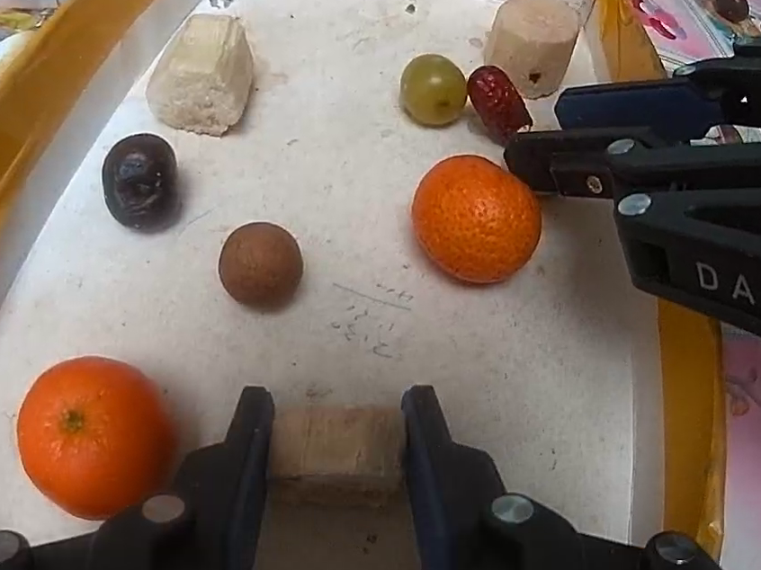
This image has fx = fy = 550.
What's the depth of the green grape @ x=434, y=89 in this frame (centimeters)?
17.5
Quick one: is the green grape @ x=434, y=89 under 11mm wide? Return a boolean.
false
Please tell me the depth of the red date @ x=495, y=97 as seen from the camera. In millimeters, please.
170
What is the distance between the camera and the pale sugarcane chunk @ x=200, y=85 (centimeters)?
15.9
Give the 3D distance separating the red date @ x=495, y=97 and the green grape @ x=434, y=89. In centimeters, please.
2.0
